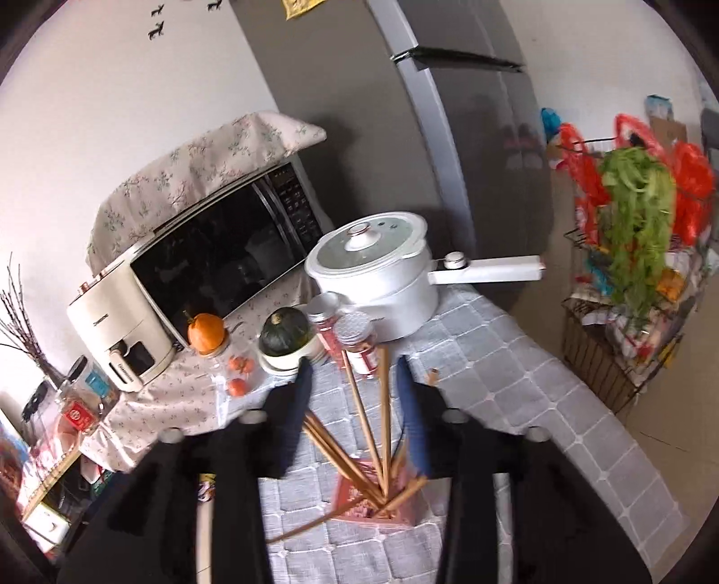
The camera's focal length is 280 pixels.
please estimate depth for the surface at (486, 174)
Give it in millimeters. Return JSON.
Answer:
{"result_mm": 562}
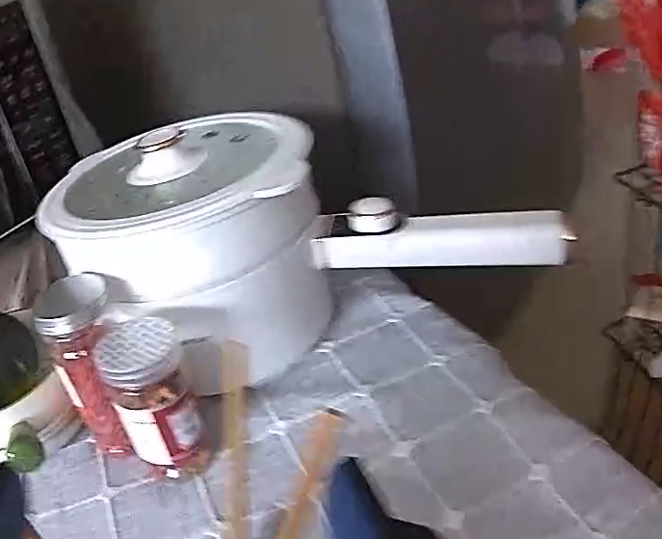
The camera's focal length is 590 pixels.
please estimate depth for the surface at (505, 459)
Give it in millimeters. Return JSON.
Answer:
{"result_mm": 396}
